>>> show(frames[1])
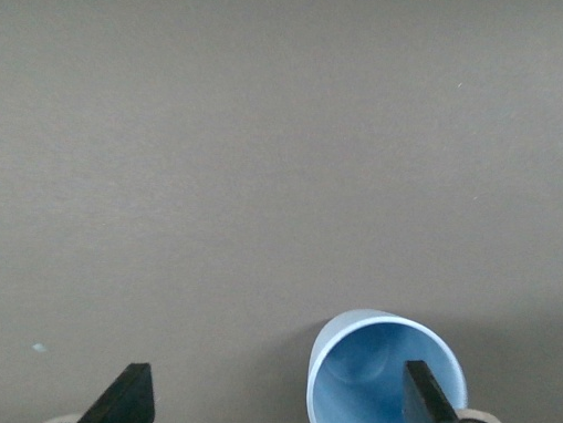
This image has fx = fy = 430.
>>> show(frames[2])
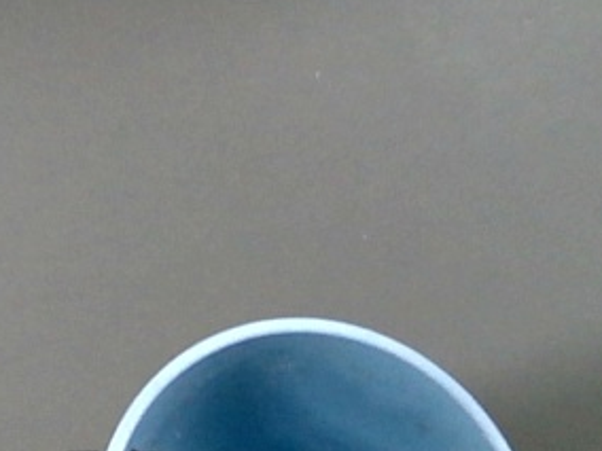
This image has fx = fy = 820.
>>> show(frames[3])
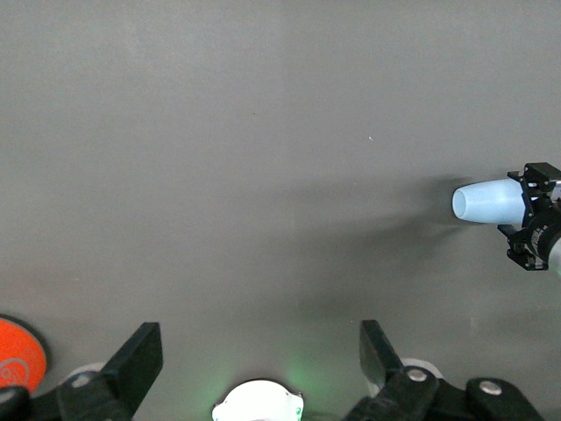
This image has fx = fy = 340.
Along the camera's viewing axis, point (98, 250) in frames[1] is 32.3 centimeters out.
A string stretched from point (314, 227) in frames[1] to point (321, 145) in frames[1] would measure 6.2 centimeters.
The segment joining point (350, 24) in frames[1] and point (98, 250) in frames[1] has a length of 25.6 centimeters.
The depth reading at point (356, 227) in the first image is 32.0 centimeters.
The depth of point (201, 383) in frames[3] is 67.2 centimeters.
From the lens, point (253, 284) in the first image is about 31.8 centimeters away.
